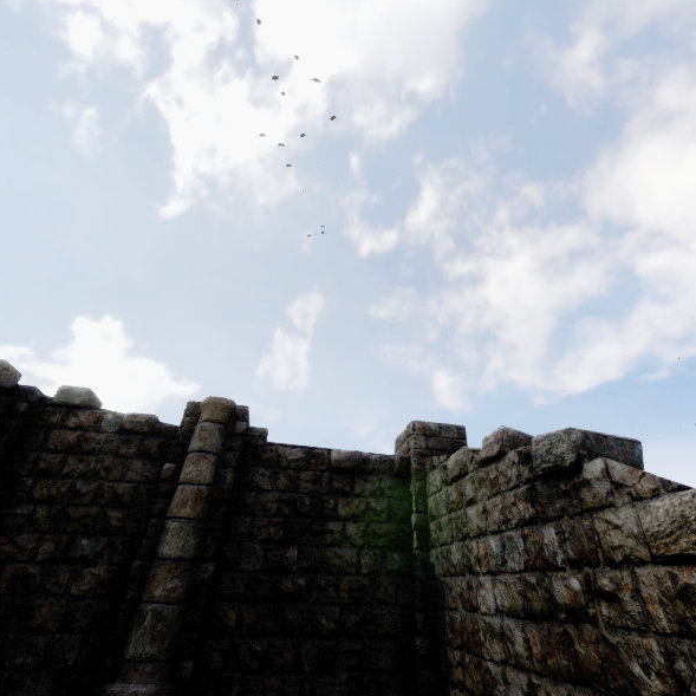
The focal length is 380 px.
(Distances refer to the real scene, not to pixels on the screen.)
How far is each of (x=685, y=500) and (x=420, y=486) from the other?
5409mm

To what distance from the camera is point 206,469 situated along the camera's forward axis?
23.0ft

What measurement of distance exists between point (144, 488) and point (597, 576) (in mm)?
7239

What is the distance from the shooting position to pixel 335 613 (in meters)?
6.63

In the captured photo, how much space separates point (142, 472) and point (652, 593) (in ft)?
25.5

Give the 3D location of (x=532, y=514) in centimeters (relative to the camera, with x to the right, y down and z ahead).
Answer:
(219, 201, 454)

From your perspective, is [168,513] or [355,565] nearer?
[168,513]

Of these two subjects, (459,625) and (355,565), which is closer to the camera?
(459,625)

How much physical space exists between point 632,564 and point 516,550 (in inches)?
64.8

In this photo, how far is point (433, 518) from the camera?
729 centimetres

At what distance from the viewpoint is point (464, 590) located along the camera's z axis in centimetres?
572

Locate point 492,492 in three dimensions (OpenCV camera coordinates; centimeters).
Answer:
(207, 210, 545)

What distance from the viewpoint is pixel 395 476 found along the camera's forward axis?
818cm

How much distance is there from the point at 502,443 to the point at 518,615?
2029mm

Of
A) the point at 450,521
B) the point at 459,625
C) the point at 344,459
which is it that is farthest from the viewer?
the point at 344,459

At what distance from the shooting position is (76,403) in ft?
25.1

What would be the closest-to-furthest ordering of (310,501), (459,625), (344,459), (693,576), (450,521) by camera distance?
(693,576) → (459,625) → (450,521) → (310,501) → (344,459)

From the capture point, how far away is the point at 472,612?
17.8 feet

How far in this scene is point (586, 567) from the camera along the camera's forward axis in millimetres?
3659

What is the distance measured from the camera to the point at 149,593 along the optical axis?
580 cm

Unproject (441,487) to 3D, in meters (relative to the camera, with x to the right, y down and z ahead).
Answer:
(1.76, 2.68, 7.16)

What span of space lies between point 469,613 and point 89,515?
6684 millimetres

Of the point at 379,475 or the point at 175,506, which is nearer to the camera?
the point at 175,506
